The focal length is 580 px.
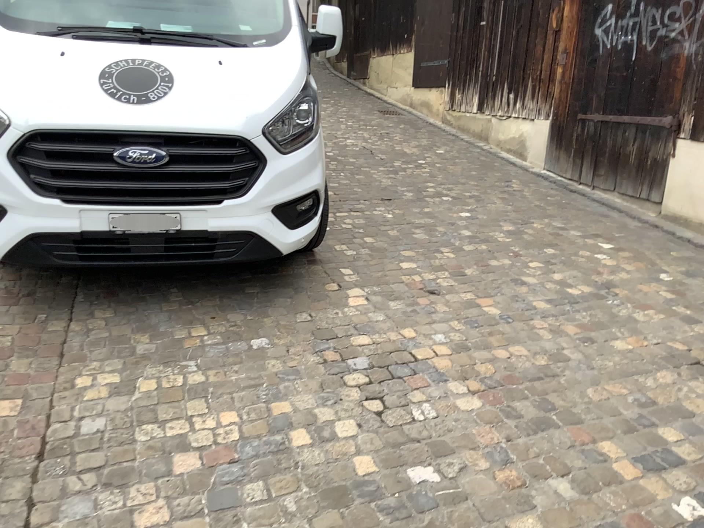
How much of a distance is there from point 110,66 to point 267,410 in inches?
68.4

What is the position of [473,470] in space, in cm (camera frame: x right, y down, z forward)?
(43, 69, 196)

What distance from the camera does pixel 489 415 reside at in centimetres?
225

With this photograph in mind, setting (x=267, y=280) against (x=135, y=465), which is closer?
(x=135, y=465)

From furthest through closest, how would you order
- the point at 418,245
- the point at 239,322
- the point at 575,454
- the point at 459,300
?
the point at 418,245 → the point at 459,300 → the point at 239,322 → the point at 575,454

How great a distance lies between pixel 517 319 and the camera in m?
3.04

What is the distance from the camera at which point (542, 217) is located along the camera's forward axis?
4879 millimetres

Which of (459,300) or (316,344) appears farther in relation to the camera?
(459,300)

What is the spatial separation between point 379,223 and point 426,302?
1.35 metres

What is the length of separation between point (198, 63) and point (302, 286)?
1283 mm

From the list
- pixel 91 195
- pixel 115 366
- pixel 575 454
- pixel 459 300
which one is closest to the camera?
pixel 575 454

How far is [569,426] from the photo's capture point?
7.24 ft

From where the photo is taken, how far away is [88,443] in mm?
2020

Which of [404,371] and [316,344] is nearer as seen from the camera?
[404,371]

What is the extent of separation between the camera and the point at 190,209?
274 centimetres

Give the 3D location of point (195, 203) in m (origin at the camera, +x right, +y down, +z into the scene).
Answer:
(-0.71, -0.29, 2.75)

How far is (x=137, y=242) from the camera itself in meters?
3.11

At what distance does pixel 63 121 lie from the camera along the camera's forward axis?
8.21 feet

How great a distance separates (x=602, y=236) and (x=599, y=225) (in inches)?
13.8

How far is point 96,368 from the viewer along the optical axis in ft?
8.02

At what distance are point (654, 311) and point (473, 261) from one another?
1.08 meters

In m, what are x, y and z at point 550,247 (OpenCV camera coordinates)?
(1.44, -0.12, 4.12)

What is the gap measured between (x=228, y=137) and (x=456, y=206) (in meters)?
2.72
